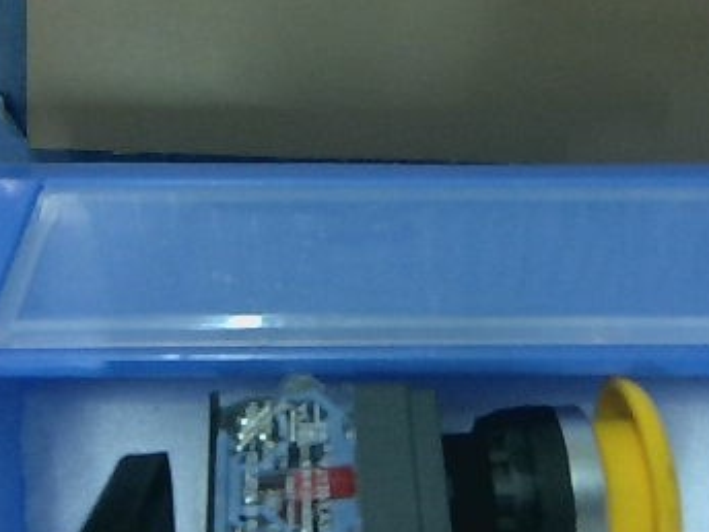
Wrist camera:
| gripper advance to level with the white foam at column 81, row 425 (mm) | 43 |
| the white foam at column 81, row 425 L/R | left |
